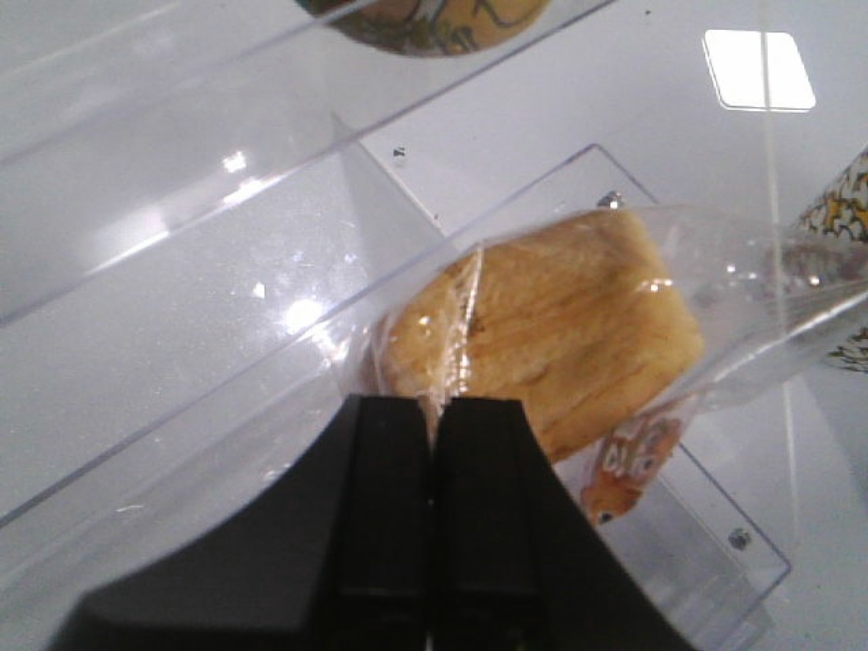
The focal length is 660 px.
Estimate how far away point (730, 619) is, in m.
0.28
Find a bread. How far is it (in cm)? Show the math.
Location: (564, 319)
Edges: (485, 249), (591, 443)
Span in pixels = √((591 - 485)² + (443 - 249)²) = 221 px
True span ≈ 5.0 cm
Depth = focal length × true span / span in pixels = 660 × 5.0 / 221 = 14.9 cm
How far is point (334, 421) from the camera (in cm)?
10.3
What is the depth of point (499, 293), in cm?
15.0
